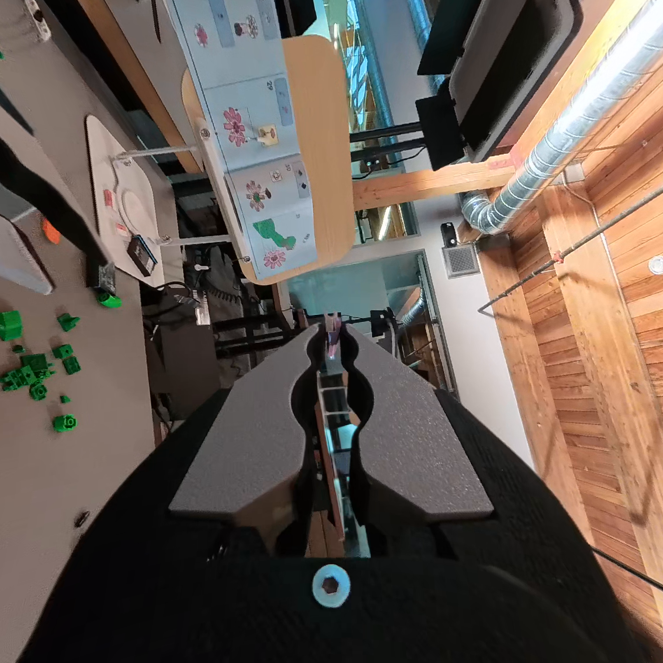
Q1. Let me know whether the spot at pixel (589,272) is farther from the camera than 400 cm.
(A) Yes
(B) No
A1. (B) No

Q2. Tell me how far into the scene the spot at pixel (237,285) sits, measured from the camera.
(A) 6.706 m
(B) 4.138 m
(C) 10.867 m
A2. (B) 4.138 m

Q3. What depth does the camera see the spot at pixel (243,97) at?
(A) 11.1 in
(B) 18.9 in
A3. (B) 18.9 in

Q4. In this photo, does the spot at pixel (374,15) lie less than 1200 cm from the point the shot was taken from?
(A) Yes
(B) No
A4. (A) Yes

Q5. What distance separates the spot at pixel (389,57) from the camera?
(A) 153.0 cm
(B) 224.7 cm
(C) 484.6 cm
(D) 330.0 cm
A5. (C) 484.6 cm

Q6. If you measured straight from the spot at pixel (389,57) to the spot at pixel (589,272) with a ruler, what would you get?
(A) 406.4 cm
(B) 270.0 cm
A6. (A) 406.4 cm

